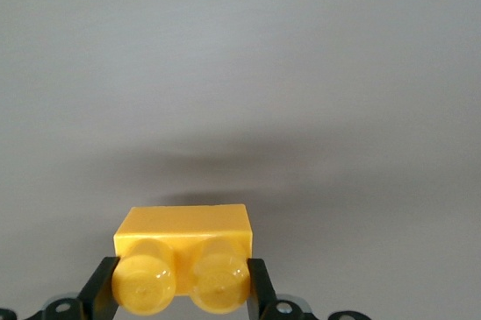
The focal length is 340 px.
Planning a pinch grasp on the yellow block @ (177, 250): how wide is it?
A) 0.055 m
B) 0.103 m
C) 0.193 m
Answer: A
